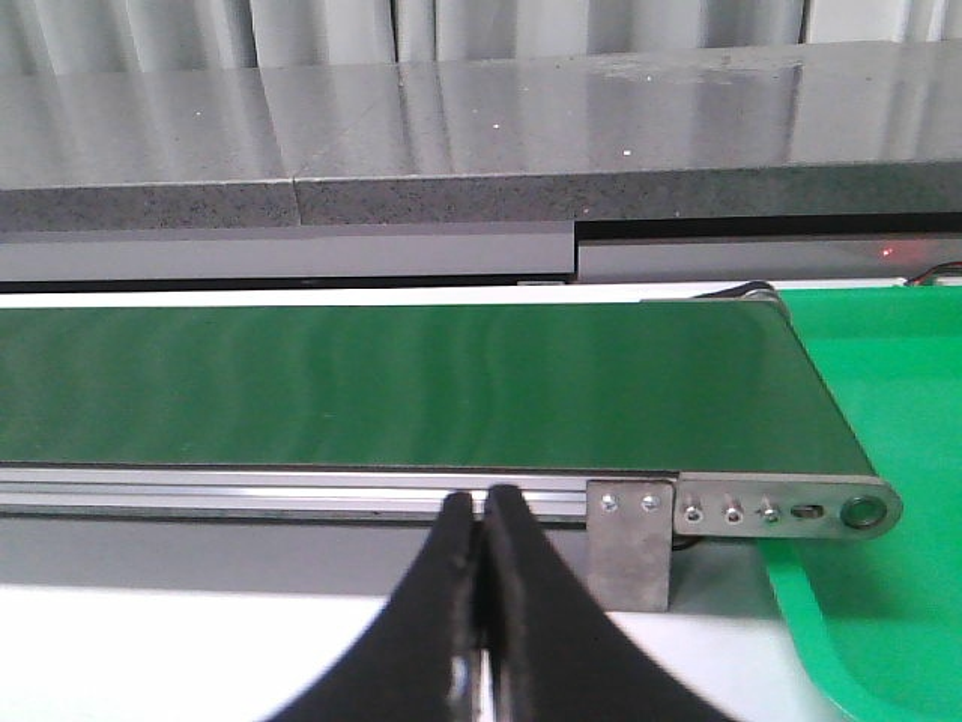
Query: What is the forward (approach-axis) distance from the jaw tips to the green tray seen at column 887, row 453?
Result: 9.5 in
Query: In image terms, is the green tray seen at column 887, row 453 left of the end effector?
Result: no
